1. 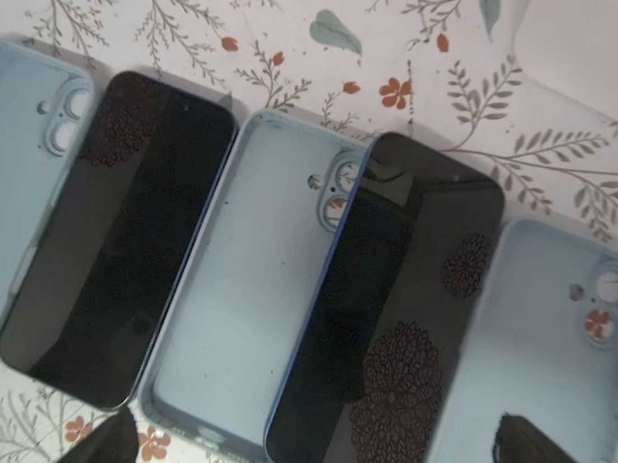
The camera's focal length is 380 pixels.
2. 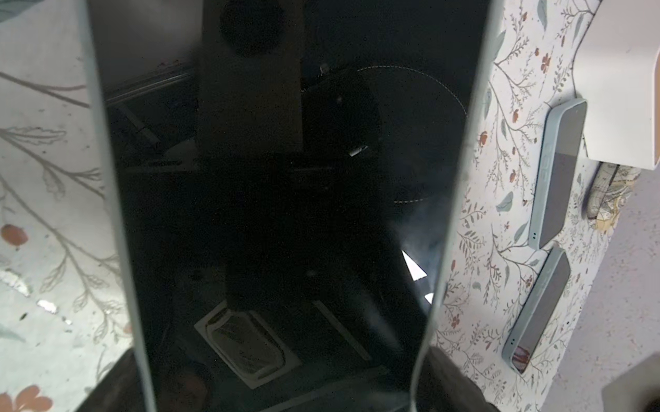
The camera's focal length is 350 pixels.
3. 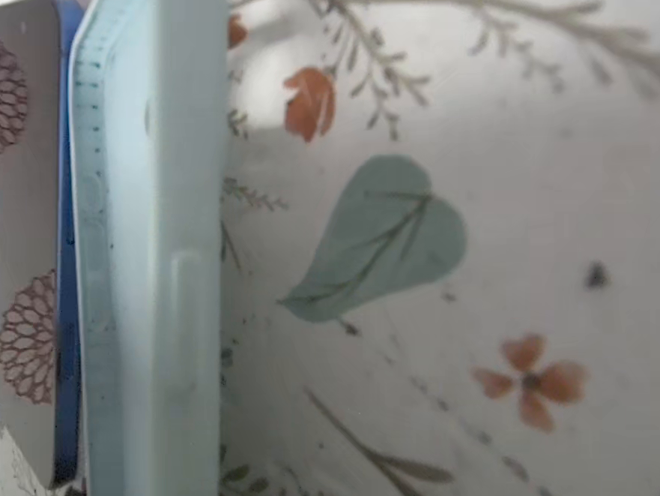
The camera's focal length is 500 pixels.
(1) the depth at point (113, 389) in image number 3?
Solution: 12.1 centimetres
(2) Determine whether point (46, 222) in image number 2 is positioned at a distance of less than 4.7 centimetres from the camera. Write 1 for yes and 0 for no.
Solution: 0
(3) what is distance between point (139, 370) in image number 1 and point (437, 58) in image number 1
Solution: 21.2 centimetres
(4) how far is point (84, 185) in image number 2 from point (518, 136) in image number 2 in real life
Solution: 32.5 centimetres
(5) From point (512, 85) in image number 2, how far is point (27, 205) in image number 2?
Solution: 31.8 centimetres
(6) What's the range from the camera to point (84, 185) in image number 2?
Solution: 11.2 centimetres
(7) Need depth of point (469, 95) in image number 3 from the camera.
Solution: 7.3 centimetres
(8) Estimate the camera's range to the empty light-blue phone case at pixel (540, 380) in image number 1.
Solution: 17.6 centimetres
